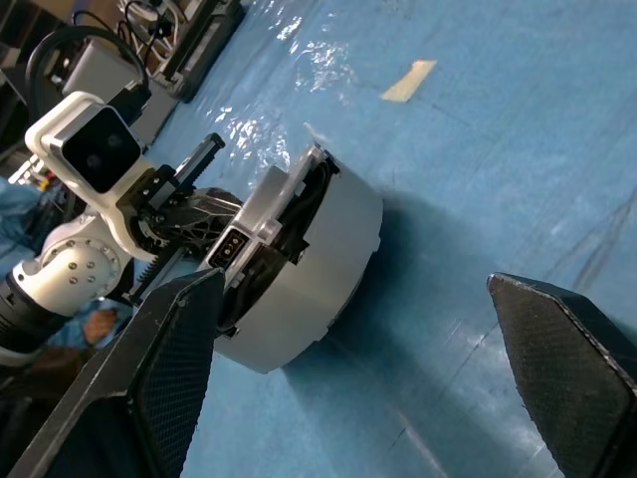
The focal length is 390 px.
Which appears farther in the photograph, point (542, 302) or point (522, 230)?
point (522, 230)

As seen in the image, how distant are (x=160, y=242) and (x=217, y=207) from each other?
0.05 metres

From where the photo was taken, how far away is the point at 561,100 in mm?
144

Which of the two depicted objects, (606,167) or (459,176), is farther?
(459,176)

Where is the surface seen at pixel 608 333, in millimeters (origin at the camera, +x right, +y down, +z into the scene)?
(50, 16, 67)

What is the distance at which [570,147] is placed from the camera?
0.13 m

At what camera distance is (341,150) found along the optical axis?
243mm

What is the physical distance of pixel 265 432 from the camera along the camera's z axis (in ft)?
0.61

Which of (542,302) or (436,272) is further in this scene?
(436,272)

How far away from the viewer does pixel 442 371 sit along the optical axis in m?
0.13

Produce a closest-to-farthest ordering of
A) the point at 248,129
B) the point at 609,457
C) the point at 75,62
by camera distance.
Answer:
the point at 609,457
the point at 248,129
the point at 75,62

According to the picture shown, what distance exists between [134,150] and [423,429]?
0.20 meters

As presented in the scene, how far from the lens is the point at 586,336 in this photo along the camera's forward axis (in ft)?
0.22

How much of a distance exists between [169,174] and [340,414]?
0.16 metres

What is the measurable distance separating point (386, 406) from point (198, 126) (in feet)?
1.75

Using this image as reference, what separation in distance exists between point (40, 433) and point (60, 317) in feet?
0.95

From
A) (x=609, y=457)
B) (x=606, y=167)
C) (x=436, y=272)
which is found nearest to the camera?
(x=609, y=457)

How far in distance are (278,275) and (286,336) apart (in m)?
0.03

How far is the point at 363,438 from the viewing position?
14.3 cm

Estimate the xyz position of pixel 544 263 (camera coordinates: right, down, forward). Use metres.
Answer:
(0.071, 0.007, 0.121)

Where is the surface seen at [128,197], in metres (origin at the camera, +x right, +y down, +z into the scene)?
(-0.104, -0.024, 0.220)

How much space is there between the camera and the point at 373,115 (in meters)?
0.23

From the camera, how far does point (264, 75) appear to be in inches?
16.93
